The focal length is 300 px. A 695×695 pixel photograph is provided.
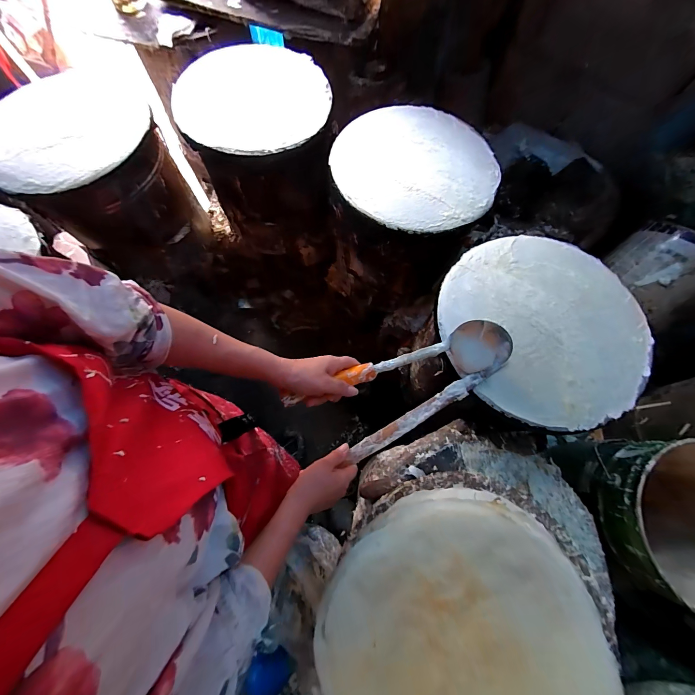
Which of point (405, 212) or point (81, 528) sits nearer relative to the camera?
point (81, 528)

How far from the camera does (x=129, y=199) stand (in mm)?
763

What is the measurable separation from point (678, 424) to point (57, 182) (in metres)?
1.52

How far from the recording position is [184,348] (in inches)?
14.26

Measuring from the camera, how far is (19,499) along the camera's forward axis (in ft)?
0.50

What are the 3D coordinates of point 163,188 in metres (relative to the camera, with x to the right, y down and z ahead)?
(-0.502, -0.432, 0.822)

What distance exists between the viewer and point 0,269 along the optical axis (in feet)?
0.74

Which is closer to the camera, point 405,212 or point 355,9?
point 405,212

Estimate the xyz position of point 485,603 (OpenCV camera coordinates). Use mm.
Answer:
(194, 360, 424)

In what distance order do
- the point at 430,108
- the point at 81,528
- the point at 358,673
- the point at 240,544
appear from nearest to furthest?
the point at 81,528
the point at 240,544
the point at 358,673
the point at 430,108

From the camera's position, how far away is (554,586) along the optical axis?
430 mm

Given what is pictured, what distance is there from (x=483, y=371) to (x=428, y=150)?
51.5 centimetres

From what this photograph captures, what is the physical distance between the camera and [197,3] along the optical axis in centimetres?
87.1

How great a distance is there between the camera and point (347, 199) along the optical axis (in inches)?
25.57

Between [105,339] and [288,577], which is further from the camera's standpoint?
[288,577]

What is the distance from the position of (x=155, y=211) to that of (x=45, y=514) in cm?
90.4

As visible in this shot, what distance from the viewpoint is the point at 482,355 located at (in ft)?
1.67

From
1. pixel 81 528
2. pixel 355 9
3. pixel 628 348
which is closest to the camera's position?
pixel 81 528

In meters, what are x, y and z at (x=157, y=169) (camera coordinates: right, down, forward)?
(-0.487, -0.456, 0.773)

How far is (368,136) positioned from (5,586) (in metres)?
0.85

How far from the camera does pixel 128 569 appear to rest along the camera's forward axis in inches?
7.61

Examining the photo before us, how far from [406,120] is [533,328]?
575 millimetres

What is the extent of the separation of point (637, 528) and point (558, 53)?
1.22 m
